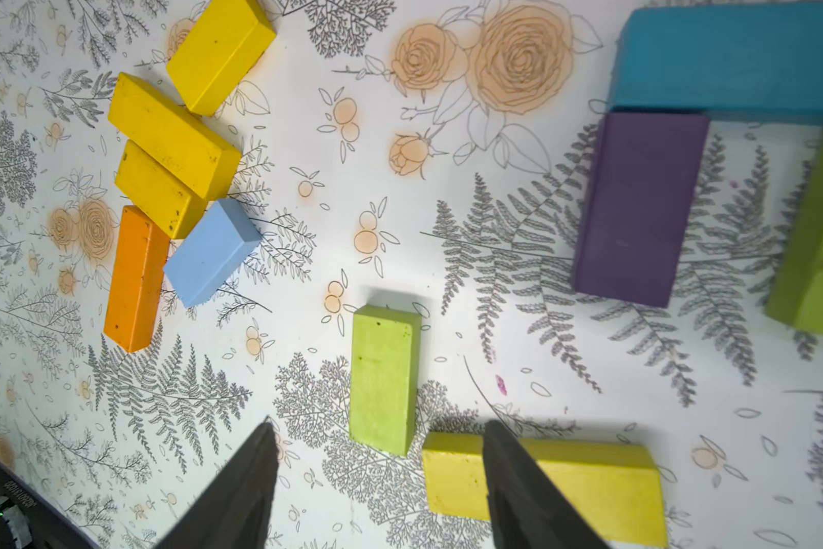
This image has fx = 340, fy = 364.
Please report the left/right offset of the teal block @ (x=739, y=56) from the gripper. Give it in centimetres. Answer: 11.1 centimetres to the right.
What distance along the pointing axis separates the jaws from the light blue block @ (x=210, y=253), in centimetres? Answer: Approximately 10.7 centimetres.
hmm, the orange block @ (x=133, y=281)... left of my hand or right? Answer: Left.
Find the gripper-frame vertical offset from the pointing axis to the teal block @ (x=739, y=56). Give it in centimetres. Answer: 8.9 centimetres up.
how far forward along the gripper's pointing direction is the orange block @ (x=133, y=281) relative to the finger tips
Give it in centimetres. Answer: Approximately 12.3 centimetres.
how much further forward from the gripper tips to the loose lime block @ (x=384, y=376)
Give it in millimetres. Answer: Approximately 55 millimetres.
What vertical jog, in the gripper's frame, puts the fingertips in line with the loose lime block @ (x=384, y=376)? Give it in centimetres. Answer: 3.5 centimetres down.
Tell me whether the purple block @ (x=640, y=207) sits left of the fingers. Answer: No.
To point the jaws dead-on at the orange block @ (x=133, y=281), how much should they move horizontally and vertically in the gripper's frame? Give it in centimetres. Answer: 15.6 centimetres to the left, 3.0 centimetres down.
